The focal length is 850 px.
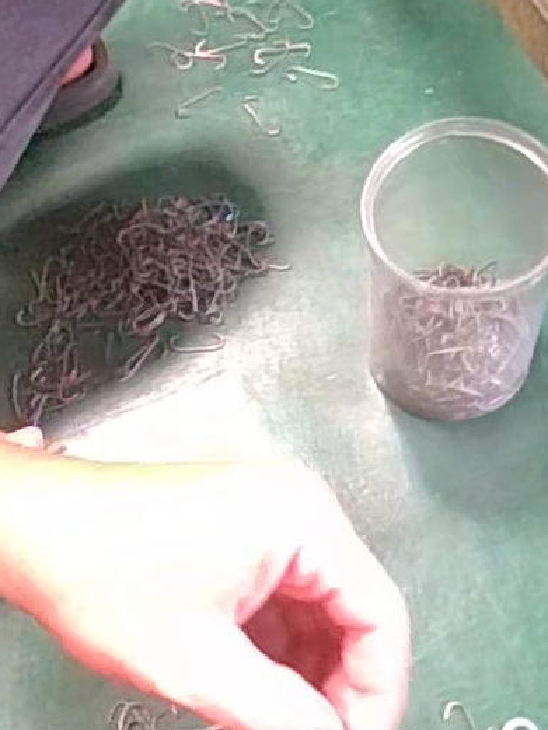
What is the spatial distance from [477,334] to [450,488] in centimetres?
8.8

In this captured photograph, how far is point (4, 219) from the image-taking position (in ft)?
2.004

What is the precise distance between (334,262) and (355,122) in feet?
0.438

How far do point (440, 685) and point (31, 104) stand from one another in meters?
0.365

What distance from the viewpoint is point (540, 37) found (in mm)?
424

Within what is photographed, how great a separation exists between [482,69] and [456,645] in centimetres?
42.9

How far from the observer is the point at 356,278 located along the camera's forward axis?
0.553 m

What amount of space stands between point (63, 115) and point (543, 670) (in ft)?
1.682

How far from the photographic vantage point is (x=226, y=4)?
0.725 meters

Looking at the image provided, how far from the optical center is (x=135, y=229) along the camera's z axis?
22.00 inches

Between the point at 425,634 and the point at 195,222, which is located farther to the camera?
the point at 195,222

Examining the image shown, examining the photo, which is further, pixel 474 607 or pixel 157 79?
pixel 157 79

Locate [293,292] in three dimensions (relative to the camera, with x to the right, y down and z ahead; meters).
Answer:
(0.013, -0.047, 0.555)

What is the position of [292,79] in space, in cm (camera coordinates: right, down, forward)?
(1.5, -21.9, 66.4)

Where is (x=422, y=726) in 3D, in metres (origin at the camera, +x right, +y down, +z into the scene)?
(0.072, 0.176, 0.402)

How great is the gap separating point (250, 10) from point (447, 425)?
1.346 ft

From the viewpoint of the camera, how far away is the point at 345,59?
26.38 inches

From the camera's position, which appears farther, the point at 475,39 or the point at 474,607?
the point at 475,39

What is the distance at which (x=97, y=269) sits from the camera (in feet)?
1.864

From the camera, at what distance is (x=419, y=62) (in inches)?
25.97

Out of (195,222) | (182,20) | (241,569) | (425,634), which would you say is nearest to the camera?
(241,569)

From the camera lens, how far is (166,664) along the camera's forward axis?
20.5 centimetres

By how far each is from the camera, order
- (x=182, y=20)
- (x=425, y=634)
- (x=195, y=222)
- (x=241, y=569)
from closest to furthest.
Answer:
(x=241, y=569) → (x=425, y=634) → (x=195, y=222) → (x=182, y=20)
